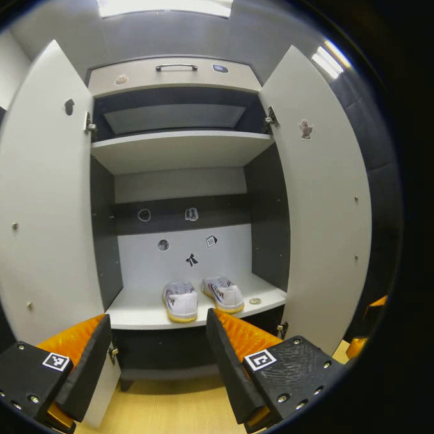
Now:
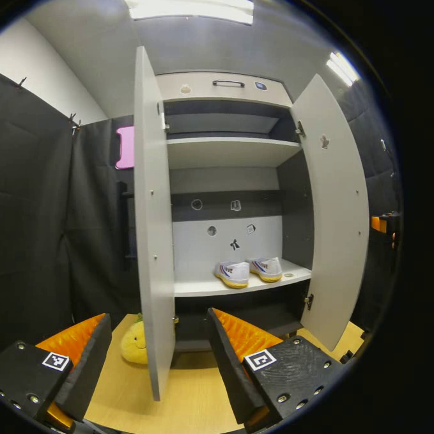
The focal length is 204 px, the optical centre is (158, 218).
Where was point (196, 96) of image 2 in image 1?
[134, 85]
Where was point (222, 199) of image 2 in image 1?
[175, 208]
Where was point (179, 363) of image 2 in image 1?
[133, 389]
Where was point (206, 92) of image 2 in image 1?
[147, 80]
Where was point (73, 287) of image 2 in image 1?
hidden
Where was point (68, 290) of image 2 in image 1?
hidden
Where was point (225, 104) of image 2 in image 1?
[173, 93]
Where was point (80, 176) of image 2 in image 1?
hidden
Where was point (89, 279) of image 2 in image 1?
hidden
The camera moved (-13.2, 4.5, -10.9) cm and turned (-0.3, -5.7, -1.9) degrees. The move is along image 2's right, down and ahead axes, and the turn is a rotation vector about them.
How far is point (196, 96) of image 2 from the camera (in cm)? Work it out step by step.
Same point in image 1: (134, 85)
Lens distortion: too large to triangulate
Estimated depth ≈ 55.4 cm
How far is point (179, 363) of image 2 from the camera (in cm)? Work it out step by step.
Same point in image 1: (133, 389)
Lens distortion: too large to triangulate
Estimated depth ≈ 57.6 cm
